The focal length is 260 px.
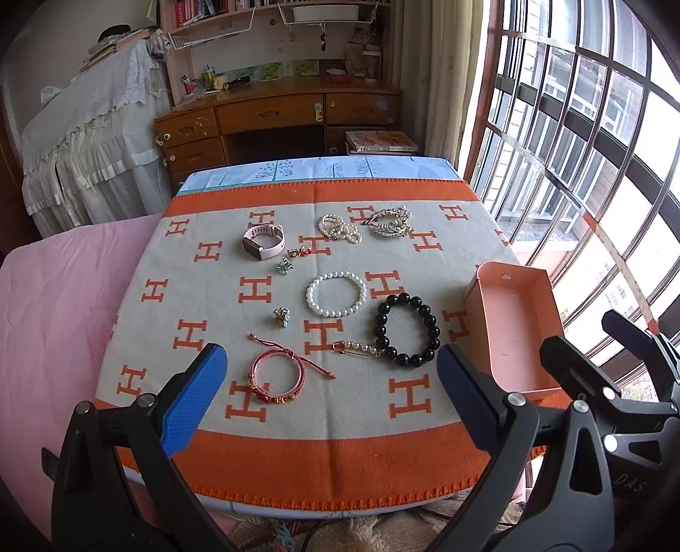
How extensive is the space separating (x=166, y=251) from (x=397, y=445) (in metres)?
0.46

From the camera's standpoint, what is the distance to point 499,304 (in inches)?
12.27

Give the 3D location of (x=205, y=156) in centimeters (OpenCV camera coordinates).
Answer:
(-65.1, -55.8, 113.3)

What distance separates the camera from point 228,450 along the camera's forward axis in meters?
0.21

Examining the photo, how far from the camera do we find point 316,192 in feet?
1.61

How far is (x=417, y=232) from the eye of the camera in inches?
16.34

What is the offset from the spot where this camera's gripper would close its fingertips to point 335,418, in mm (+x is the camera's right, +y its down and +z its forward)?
(3, 122, 106)

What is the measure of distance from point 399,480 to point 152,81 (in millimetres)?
1735

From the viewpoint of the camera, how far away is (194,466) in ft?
0.62

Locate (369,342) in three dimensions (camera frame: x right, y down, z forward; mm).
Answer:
(42, 88, 294)

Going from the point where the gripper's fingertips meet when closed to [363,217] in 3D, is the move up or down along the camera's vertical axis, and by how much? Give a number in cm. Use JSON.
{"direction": "up", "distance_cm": 11.8}

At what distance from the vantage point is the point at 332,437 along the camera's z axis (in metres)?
0.22

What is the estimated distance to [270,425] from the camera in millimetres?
230

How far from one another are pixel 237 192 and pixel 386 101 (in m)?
0.89

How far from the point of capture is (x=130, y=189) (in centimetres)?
106.9

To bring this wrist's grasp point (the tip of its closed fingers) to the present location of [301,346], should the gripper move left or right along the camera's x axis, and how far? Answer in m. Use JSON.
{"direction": "left", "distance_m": 0.037}

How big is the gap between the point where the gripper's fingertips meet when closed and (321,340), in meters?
0.17

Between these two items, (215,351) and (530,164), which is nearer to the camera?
(215,351)

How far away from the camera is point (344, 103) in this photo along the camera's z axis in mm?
1003

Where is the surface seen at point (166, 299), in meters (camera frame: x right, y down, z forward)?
(-0.251, 0.050, 0.333)

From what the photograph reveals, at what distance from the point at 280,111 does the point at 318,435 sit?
1.19 meters

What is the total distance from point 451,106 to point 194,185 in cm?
74.9

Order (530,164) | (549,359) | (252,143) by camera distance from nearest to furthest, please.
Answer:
(549,359) → (530,164) → (252,143)

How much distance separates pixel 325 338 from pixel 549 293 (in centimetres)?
31.9

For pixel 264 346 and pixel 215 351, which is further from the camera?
pixel 264 346

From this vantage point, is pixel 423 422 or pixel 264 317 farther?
pixel 264 317

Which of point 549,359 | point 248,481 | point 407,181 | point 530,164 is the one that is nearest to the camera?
point 549,359
